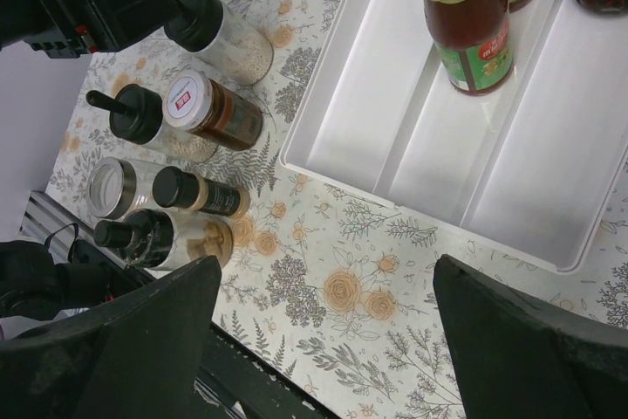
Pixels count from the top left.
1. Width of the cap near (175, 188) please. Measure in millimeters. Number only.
44
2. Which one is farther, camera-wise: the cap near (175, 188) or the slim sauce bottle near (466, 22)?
cap
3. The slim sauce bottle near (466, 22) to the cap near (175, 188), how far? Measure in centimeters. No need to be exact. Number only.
28
